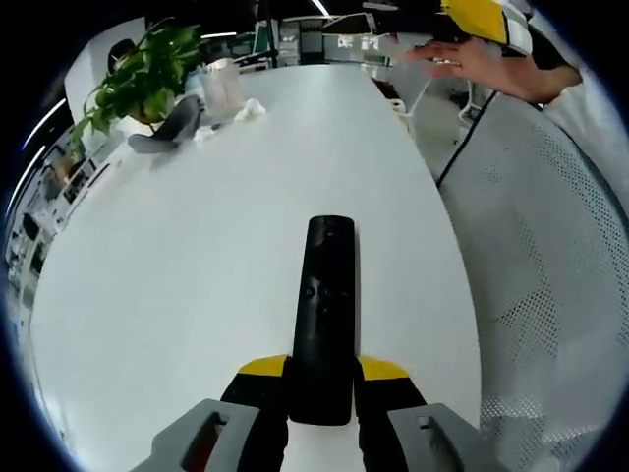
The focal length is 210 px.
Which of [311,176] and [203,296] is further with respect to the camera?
[311,176]

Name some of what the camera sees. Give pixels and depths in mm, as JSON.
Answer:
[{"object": "black remote control", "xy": [325, 315], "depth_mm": 116}, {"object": "white table", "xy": [177, 295], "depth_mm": 147}]

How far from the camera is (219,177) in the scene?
0.229m

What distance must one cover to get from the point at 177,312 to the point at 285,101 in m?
0.472

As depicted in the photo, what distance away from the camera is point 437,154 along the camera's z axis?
1566 mm

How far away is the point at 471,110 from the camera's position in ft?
4.011

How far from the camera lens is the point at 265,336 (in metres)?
0.133

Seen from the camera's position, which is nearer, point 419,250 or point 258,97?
point 419,250

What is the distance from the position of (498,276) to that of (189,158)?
1.480 feet

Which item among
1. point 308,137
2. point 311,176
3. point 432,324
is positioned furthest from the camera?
point 308,137

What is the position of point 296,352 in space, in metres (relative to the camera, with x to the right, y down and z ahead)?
(-0.016, 0.057, 0.108)

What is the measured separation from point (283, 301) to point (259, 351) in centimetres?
4.1

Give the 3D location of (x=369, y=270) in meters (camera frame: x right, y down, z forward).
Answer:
(0.034, 0.014, 0.159)

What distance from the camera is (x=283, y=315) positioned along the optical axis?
0.142 metres

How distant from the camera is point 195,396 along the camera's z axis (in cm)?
10.4

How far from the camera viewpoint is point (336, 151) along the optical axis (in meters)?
0.249

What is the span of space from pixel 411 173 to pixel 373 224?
0.104m

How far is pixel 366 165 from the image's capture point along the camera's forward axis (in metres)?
0.232
